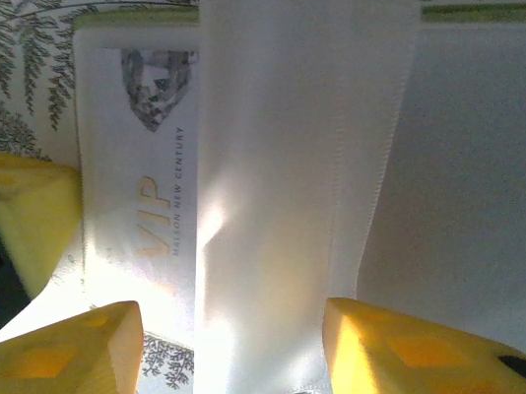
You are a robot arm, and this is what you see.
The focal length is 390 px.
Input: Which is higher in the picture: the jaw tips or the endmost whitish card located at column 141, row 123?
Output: The endmost whitish card located at column 141, row 123 is higher in the picture.
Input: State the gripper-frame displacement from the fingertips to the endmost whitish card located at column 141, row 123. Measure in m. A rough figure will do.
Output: It's 0.03 metres left, 0.04 metres up and 0.04 metres forward.
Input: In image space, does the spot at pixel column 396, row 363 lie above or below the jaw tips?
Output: In the 2D image, the spot at pixel column 396, row 363 is below the jaw tips.
